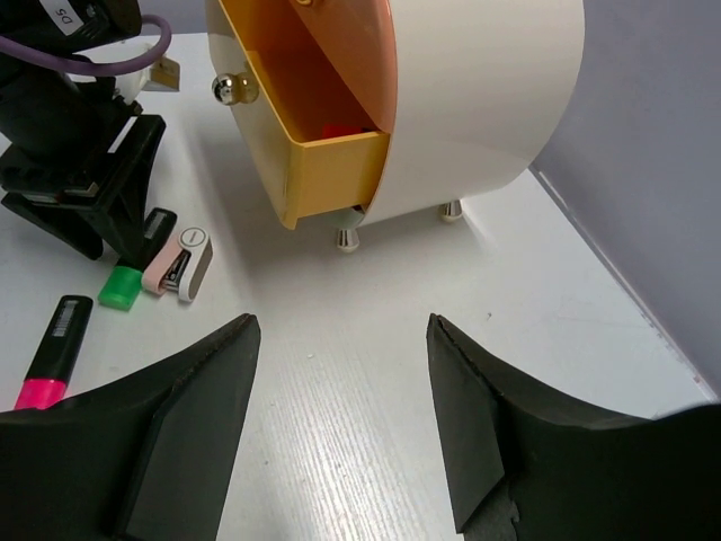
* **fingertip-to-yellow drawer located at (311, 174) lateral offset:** Left: 1.0 inches
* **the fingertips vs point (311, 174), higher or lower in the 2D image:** Lower
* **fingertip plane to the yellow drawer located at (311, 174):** 5.8 inches
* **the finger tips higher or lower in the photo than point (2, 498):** Higher
